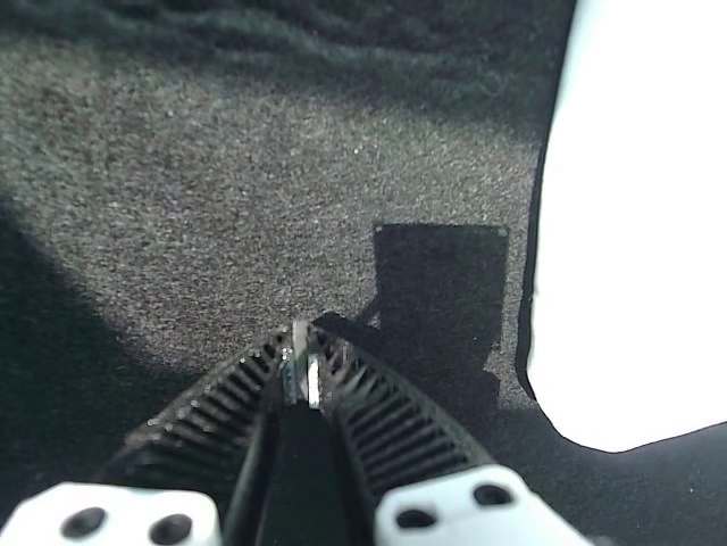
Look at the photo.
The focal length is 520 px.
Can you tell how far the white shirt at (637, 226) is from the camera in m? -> approx. 0.136 meters
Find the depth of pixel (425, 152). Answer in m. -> approx. 0.132 meters
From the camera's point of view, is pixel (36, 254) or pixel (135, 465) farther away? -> pixel (36, 254)
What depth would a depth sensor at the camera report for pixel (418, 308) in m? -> approx. 0.153 meters
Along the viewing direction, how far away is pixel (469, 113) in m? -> approx. 0.128 meters
